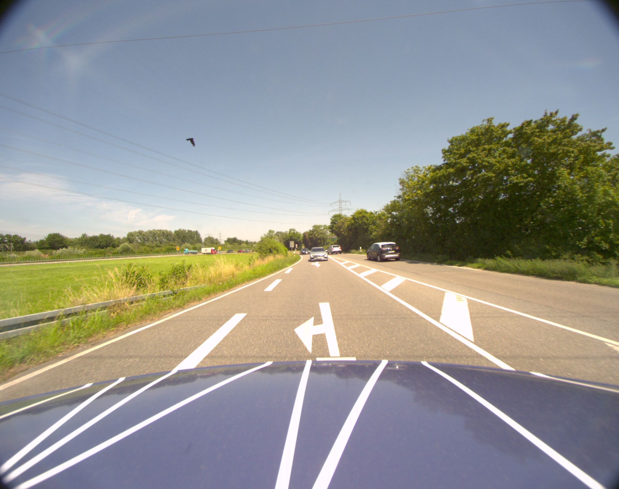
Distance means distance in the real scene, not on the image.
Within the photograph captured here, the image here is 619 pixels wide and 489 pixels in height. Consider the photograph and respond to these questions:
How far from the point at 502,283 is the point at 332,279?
6766 mm

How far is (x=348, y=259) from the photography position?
23.9 m

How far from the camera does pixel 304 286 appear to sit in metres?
9.76

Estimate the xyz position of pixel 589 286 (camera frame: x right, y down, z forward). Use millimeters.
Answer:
(8822, 1324, 7012)

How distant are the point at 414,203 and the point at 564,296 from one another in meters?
13.9

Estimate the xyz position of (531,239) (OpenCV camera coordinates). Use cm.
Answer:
(1118, -26, 1128)

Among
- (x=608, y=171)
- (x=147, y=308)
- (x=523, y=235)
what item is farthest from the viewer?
(x=523, y=235)

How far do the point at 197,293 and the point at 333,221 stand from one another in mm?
44582

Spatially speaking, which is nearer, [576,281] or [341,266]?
[576,281]

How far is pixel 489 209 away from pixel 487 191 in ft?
4.69

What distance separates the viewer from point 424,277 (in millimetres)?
10676

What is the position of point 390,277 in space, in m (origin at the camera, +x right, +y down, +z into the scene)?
(3.99, 1.63, 11.05)

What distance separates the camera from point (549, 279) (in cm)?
814

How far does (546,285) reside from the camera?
7.92 m

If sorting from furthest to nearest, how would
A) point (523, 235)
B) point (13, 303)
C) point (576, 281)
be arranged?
point (13, 303) > point (523, 235) > point (576, 281)

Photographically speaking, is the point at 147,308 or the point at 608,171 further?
the point at 608,171

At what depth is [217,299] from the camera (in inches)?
297

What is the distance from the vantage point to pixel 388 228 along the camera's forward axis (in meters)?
28.4

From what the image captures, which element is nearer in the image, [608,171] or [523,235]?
[608,171]

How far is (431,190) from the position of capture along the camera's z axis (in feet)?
50.2

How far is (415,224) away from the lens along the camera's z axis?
68.9ft

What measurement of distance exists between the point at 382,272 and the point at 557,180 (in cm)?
864

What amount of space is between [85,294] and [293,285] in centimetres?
1730
